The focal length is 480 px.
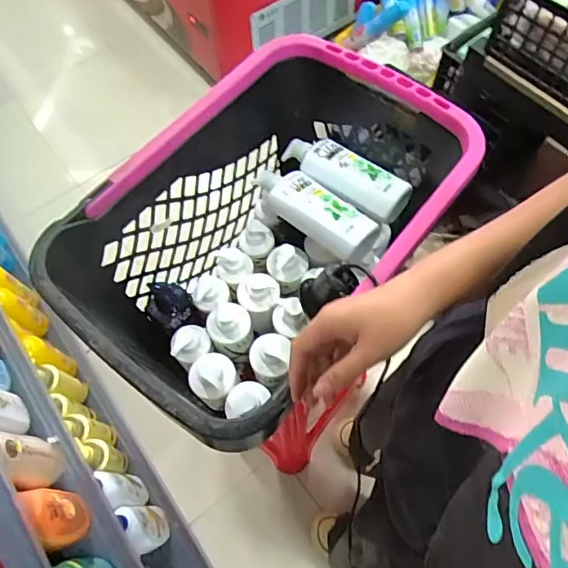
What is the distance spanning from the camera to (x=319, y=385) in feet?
1.389

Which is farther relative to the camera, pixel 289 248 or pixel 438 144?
pixel 289 248

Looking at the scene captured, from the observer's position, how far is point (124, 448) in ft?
3.864

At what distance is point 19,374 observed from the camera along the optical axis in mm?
958

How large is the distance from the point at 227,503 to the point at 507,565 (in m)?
1.113

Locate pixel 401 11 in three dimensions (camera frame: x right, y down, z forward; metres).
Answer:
(0.372, -0.860, 1.514)

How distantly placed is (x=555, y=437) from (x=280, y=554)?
117.5 centimetres

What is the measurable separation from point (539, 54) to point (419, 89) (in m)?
0.218

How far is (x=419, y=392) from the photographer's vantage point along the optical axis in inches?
17.10

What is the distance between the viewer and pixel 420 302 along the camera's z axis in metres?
0.404

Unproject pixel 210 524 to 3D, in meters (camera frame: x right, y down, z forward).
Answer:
(-0.184, 0.604, 1.207)

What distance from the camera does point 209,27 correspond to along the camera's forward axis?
1.703m

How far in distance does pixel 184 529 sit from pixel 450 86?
138.0 cm

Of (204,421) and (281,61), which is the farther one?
(281,61)

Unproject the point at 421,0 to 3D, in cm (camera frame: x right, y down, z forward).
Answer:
(44.7, -92.2, 156.1)

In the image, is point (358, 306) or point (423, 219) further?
point (423, 219)

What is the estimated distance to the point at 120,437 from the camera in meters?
1.194

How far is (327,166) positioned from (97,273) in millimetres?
408

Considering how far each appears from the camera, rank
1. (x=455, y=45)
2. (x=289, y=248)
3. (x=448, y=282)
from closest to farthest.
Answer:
1. (x=448, y=282)
2. (x=289, y=248)
3. (x=455, y=45)

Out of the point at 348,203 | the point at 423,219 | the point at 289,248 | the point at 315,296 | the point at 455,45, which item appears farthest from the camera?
the point at 455,45

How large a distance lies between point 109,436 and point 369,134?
0.898 meters

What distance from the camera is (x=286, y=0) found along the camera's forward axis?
5.510ft

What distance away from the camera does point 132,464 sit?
3.803 ft
